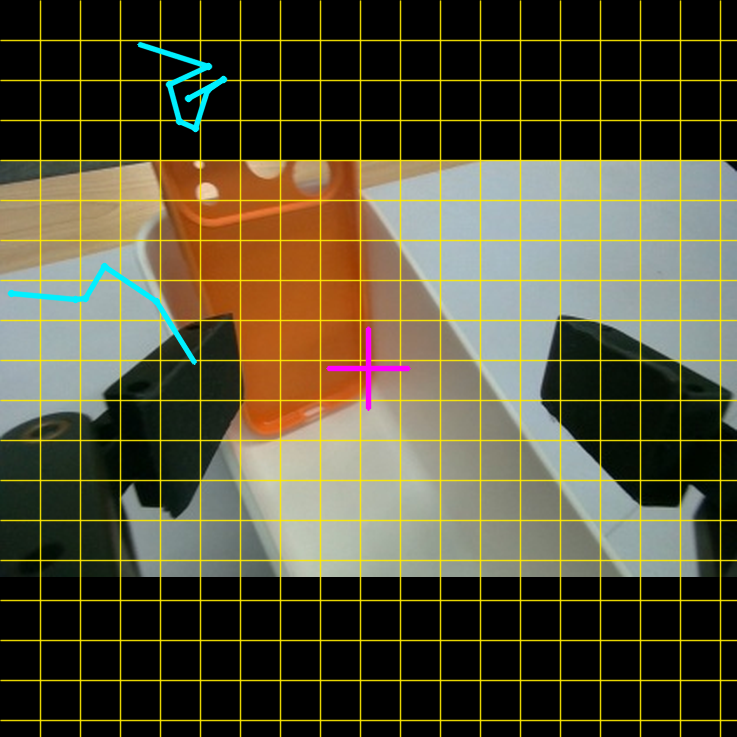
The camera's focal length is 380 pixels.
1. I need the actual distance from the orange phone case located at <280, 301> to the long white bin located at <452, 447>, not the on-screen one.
4.1 inches
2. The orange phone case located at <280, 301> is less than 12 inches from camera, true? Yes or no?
Yes
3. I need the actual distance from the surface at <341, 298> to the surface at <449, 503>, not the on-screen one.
4.8 inches
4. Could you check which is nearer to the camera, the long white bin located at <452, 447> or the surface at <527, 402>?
The long white bin located at <452, 447>
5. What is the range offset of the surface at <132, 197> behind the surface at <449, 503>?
3.0 inches
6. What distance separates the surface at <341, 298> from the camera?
7.2 inches
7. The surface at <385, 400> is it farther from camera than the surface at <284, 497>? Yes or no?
Yes
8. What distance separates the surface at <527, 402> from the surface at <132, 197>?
12.7 inches
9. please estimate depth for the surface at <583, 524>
4.8 inches
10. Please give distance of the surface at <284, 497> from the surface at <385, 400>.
3.0 inches
